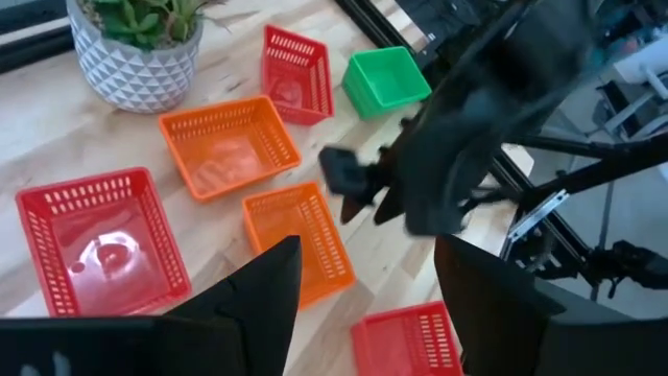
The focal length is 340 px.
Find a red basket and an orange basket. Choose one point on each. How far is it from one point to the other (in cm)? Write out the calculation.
Red basket: pixel (295, 62), depth ≈ 61.4 cm
Orange basket: pixel (233, 147), depth ≈ 50.1 cm
Difference across the image ≈ 18.8 cm
Depth difference = 61.4 - 50.1 = 11.3 cm
Total distance = √(difference across the image² + depth difference²) = √(18.8² + 11.3²) = 21.9 cm
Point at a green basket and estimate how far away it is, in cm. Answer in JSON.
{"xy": [386, 84], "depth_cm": 72.2}
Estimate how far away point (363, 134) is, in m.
0.648
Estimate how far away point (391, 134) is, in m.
0.689
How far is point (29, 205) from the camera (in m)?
0.324
